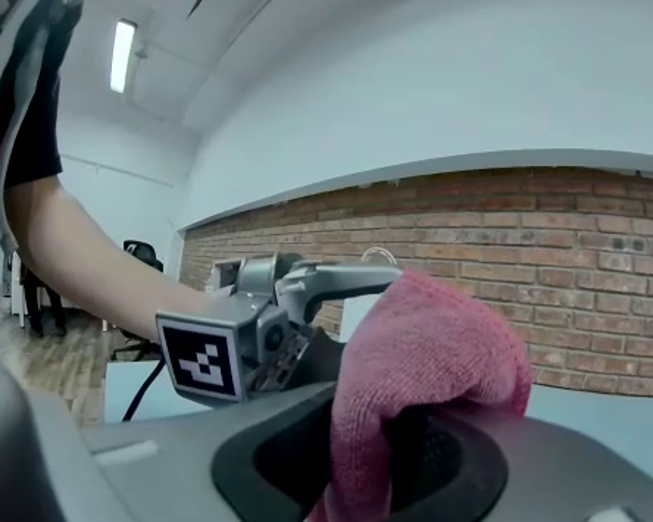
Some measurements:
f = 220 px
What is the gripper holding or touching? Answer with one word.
Cloth
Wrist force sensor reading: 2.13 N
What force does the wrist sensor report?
2.13 N
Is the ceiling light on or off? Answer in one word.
On
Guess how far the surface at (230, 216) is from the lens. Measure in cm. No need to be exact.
206
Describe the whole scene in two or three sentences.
A person's bare arm reaches in from the left beside a grey gripper device with a black and white square marker, and a pink cloth is bunched up in front. Behind it is a brick wall set below a white wall. On the left, the room has a wooden-looking floor, a dark office chair and a lit ceiling light.
